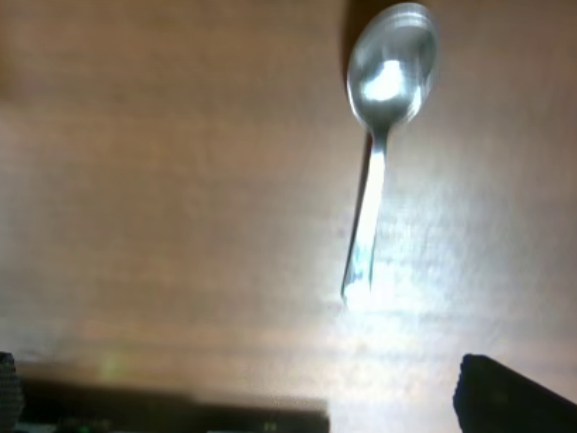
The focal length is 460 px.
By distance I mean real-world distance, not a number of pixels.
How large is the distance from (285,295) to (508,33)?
0.20m

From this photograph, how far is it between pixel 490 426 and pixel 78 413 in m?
0.39

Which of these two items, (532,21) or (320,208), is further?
(320,208)

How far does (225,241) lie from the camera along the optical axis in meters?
0.29

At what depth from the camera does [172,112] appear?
248 mm

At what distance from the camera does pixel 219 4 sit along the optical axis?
221 millimetres

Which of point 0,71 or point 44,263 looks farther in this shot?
point 44,263

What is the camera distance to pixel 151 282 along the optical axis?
0.31m

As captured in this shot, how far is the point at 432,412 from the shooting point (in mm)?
380

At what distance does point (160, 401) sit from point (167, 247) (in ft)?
0.52

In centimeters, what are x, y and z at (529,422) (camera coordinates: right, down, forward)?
(3.8, 3.3, 7.8)

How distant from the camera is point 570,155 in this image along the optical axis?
0.877 ft

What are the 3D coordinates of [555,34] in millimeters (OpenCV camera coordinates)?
(127, -88, 234)

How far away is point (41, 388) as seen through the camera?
367mm

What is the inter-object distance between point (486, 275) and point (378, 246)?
0.239 feet

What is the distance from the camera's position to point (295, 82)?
24.2cm

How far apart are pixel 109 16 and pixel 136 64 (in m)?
0.03

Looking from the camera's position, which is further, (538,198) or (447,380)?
(447,380)

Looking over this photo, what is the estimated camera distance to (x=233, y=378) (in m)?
0.36

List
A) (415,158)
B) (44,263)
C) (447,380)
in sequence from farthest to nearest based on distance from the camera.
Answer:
(447,380) > (44,263) > (415,158)

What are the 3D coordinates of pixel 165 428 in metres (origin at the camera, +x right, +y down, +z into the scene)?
(-0.108, 0.186, 0.393)

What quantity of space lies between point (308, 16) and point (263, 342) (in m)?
0.22

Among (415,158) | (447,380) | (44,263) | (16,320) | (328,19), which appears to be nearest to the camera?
(328,19)
